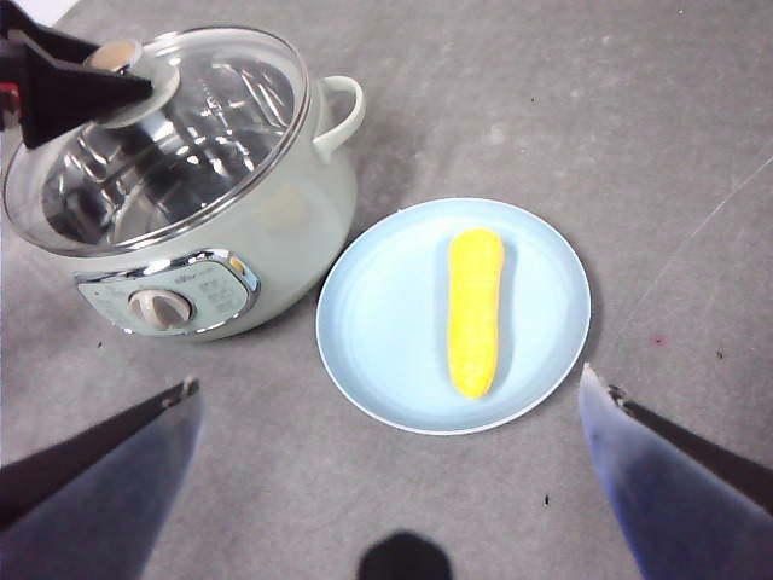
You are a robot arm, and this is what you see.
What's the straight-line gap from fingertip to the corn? 24.8 centimetres
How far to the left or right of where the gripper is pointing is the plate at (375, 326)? 1.6 centimetres to the left
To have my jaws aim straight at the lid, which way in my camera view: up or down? up
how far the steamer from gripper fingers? 26.4 centimetres
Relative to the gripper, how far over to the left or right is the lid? 21.0 centimetres to the left
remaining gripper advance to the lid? 38.6 centimetres
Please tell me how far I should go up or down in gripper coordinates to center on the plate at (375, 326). 10.9 centimetres down
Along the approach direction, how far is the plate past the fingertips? 26.8 centimetres
